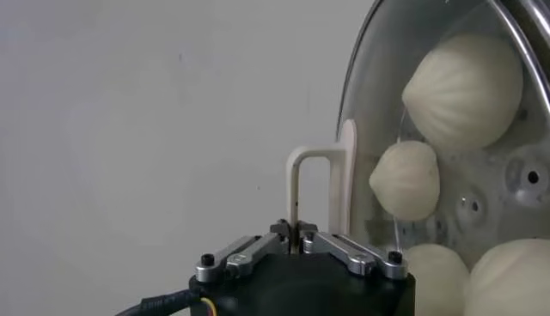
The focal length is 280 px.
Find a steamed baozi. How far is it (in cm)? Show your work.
Pixel: (404, 181)
Edge pixels: (404, 142), (404, 220)
Size in the image = 220 - 142 = 78 px
True size ≈ 7.3 cm
Distance = focal length · true size / size in the image = 280 · 7.3 / 78 = 26.2 cm
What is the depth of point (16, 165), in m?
0.51
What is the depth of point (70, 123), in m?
0.49
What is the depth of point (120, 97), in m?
0.48
